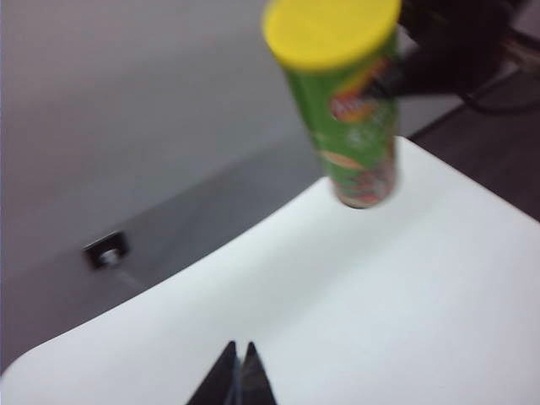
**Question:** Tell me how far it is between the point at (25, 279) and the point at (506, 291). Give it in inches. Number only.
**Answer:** 34.6

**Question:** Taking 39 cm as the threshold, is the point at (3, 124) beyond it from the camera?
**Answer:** Yes.

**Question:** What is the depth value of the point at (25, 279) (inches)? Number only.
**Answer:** 31.4

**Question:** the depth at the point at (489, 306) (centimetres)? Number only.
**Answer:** 51.3

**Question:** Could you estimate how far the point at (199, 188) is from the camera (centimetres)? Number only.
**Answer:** 98.3

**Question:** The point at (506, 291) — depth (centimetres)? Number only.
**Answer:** 53.1

